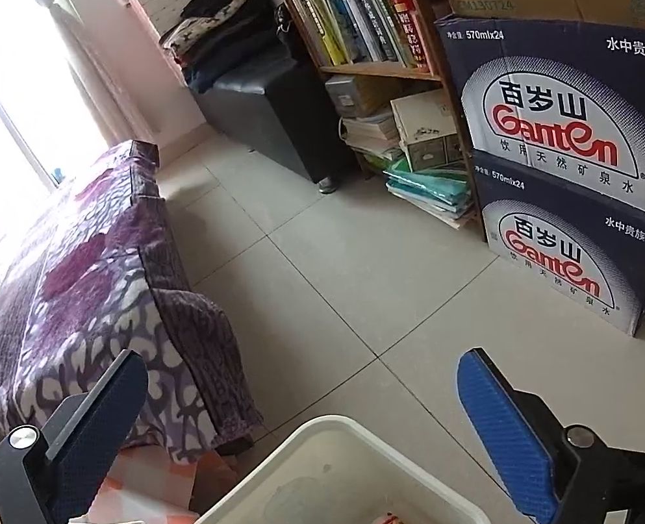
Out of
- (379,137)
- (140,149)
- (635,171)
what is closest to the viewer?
(635,171)

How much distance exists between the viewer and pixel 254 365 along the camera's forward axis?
0.821 metres

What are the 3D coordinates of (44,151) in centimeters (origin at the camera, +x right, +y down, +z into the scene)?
(-172.9, -67.6, 199.0)

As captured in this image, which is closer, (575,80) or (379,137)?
(575,80)

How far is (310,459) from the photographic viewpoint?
375 millimetres

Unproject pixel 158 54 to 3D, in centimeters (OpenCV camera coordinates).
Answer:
(-94.6, -120.6, 196.5)

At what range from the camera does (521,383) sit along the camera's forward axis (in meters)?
0.559

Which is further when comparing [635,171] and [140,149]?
[140,149]

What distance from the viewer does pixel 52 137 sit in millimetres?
1982

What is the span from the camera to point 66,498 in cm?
6.1

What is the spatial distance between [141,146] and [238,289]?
2.957 ft

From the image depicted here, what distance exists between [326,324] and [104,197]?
668mm

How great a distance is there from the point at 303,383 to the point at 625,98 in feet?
2.269

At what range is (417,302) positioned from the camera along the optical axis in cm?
77.0

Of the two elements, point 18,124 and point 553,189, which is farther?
point 18,124

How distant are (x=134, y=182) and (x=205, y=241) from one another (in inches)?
15.32

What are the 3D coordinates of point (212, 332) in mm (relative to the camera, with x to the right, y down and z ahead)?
(-153, 99, 537)

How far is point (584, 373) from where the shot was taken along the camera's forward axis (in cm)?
51.6

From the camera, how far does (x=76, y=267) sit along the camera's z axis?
65.9cm

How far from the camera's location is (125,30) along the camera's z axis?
181.6 cm

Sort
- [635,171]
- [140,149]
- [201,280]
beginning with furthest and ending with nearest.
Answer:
[140,149] → [201,280] → [635,171]

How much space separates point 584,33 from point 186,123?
2.304 metres

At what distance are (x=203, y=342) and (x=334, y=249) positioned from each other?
1.719ft
